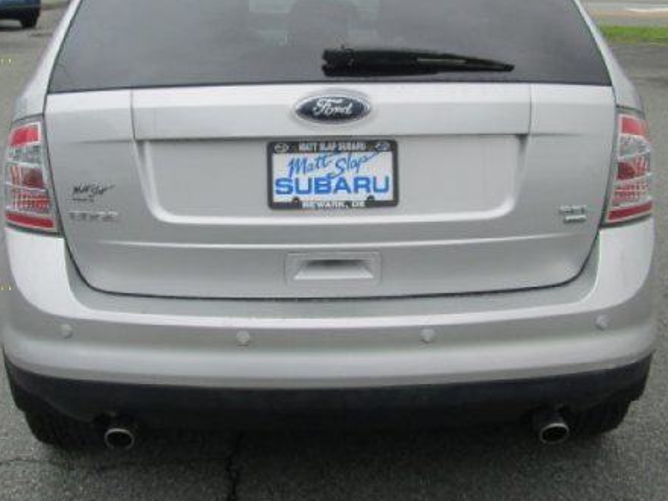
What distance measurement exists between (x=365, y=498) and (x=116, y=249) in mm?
1152

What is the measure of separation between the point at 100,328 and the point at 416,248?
0.89m

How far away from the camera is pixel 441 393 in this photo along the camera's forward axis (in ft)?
9.00

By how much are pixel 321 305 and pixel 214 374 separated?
34 cm

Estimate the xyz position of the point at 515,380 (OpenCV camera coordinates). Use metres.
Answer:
(0.49, 0.35, 2.77)

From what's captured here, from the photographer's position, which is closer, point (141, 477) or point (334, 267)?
point (334, 267)

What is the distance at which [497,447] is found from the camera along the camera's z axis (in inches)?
141

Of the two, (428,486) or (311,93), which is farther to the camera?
(428,486)

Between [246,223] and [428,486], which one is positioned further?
[428,486]

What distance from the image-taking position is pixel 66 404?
111 inches

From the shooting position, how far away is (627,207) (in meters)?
2.94

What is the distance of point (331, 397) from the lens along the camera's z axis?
2.71 m

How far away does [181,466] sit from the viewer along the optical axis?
3.43 m

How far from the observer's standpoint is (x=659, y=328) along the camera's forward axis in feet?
15.4

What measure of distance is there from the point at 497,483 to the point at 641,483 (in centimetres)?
47

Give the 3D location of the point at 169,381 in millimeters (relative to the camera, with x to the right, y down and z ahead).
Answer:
(-445, 354, 2713)

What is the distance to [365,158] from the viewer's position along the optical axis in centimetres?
274

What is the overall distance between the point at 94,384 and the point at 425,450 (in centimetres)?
129

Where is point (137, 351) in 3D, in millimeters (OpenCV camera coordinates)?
(-535, 274, 2730)

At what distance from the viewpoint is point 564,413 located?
3.05 meters

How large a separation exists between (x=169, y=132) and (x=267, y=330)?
23.4 inches
